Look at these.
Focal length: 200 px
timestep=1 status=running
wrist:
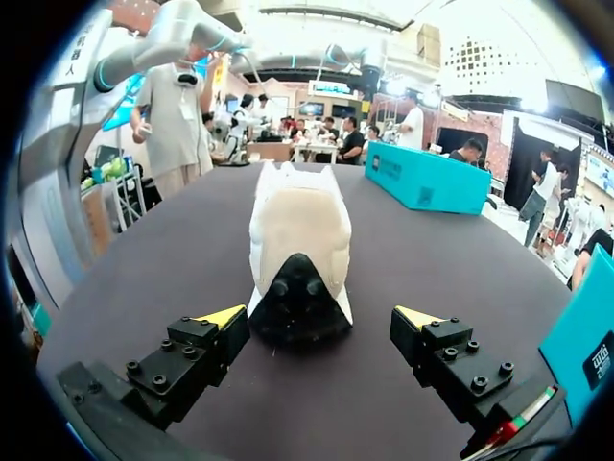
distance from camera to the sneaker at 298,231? 5 in
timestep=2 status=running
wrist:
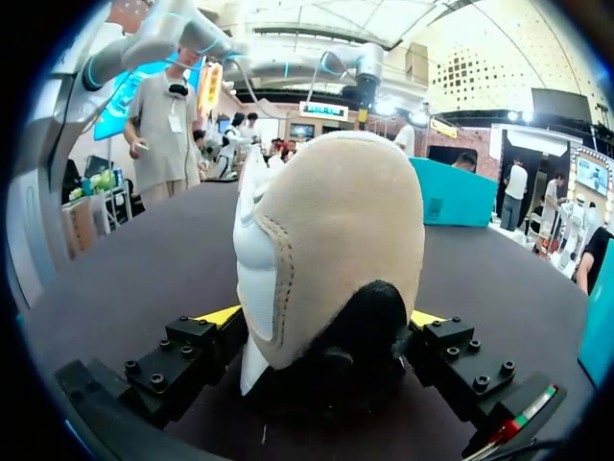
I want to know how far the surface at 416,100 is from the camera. 190 in
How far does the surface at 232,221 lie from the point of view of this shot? 13 in
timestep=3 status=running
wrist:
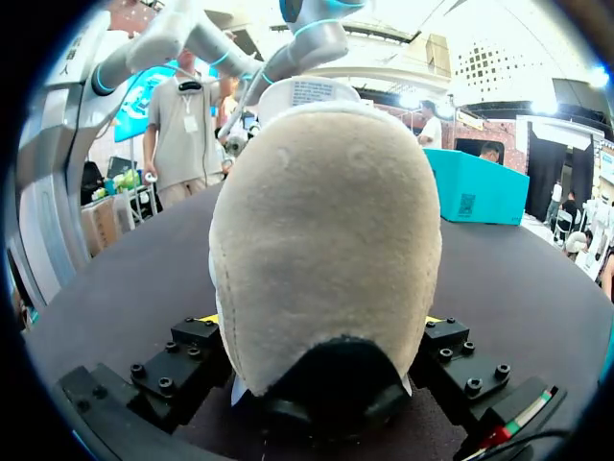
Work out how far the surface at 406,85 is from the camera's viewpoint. 181 in
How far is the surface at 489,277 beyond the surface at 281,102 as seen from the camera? 2 in
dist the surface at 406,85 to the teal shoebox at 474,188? 266 in
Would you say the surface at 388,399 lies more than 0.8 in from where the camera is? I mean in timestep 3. yes
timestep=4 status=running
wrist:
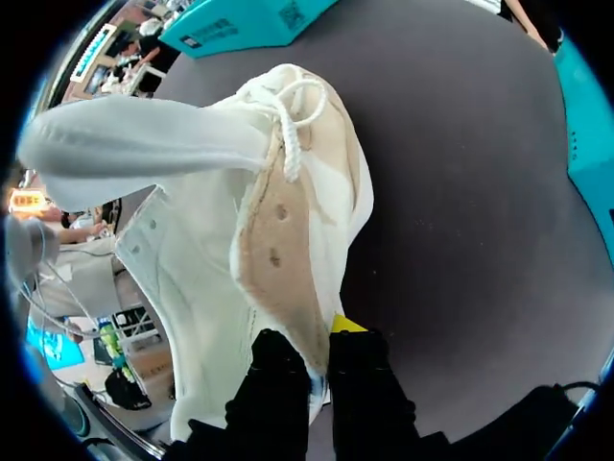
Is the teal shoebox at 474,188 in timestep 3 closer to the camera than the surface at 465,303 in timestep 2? no
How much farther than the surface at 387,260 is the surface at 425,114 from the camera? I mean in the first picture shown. 183 in
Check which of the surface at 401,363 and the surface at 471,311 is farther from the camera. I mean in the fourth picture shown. the surface at 401,363
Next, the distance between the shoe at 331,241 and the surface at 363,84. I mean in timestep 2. 28 in
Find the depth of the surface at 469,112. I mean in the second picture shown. 163 in
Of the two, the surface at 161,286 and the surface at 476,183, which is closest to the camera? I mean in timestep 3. the surface at 161,286
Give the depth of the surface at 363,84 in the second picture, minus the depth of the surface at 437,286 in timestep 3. 15 in
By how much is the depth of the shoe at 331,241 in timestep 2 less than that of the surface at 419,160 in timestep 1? 13 in
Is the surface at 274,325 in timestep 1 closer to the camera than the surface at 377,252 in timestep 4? yes
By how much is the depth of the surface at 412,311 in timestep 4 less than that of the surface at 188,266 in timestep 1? 2 in
